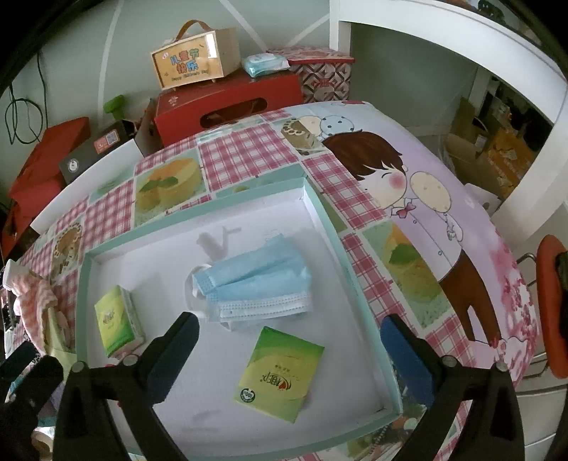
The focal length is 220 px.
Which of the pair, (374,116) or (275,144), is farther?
(374,116)

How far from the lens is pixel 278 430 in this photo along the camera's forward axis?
0.130m

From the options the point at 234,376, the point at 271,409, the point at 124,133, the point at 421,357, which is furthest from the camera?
the point at 124,133

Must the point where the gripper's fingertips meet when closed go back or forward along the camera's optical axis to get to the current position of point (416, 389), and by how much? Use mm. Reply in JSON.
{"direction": "back", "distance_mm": 68}

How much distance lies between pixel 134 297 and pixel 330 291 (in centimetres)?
20.5

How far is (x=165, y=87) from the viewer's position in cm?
39.4

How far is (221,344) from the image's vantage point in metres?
0.168

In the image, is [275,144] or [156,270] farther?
[275,144]

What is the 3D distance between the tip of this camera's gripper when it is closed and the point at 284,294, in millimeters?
35

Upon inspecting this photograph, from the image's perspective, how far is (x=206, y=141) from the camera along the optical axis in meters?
0.312

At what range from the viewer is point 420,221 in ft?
0.687

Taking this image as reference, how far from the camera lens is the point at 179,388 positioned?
14.8 cm

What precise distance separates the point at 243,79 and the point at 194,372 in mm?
548

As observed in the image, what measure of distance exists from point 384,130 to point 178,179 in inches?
13.03

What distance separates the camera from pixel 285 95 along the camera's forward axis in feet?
1.342

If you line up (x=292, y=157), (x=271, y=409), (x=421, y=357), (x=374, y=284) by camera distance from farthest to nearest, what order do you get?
(x=292, y=157) > (x=374, y=284) > (x=271, y=409) > (x=421, y=357)

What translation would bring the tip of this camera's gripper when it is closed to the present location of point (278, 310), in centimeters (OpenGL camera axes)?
(-0.8, -0.8, -2.8)

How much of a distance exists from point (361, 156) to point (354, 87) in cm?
70.1

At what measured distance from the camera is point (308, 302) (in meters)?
0.159

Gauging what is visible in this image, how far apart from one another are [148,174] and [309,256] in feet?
0.962

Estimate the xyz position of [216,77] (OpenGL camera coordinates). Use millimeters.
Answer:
(-169, 408, -375)

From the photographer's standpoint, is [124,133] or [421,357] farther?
[124,133]

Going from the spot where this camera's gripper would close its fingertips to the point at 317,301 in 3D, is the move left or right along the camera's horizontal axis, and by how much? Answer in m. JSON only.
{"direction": "right", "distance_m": 0.024}

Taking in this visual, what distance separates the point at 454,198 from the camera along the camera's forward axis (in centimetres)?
22.2

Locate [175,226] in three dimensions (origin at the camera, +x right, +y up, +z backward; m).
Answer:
(-0.125, 0.027, -0.219)

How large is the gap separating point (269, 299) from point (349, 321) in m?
0.070

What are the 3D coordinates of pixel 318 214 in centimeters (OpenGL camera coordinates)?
(2.9, 3.5, -20.7)
